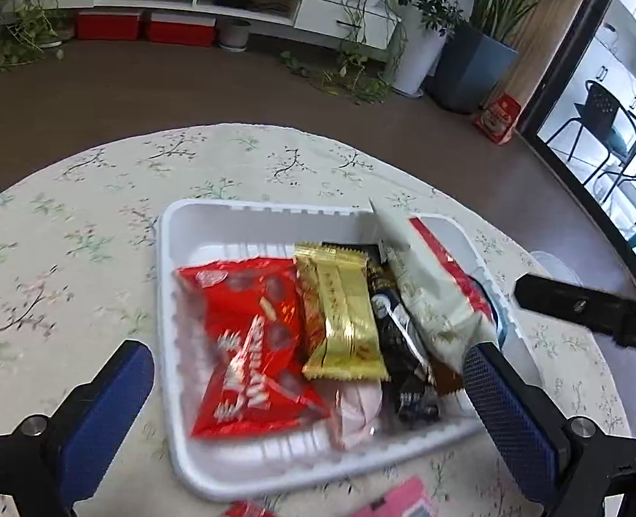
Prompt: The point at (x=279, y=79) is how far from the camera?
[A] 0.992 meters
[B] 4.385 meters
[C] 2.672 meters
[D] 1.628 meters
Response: D

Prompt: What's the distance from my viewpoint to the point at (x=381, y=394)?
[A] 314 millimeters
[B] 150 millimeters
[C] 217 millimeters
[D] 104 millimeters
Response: C

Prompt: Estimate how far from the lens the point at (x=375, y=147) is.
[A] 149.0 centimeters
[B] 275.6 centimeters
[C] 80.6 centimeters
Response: A

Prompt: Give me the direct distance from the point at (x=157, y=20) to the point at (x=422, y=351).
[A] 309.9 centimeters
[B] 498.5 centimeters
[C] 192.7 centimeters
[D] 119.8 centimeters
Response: C

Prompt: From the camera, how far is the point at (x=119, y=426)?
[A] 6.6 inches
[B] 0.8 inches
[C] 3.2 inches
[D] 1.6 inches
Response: C

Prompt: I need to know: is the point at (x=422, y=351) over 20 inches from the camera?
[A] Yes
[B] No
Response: B

